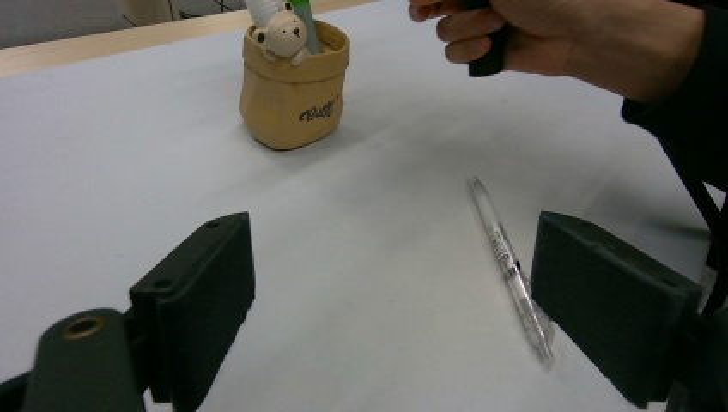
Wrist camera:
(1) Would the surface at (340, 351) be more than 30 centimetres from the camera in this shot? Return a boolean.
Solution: false
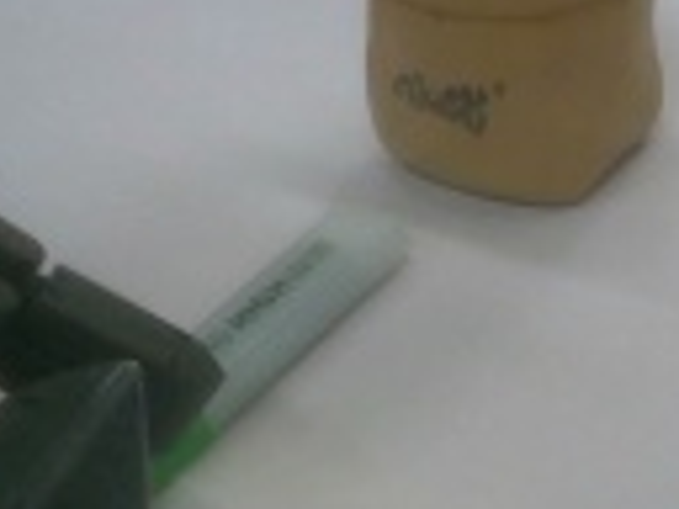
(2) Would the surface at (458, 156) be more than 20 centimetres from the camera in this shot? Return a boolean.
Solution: true
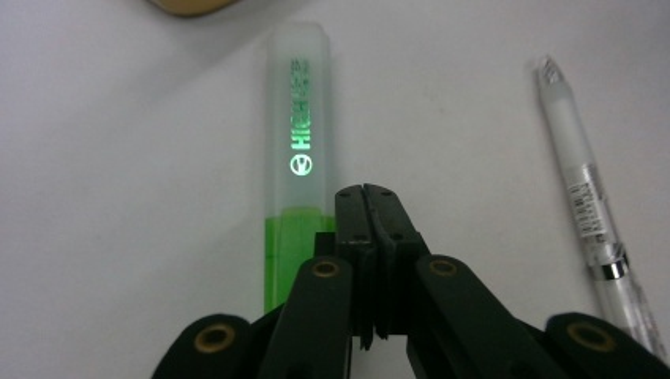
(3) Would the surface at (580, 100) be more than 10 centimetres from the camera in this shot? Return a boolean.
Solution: true
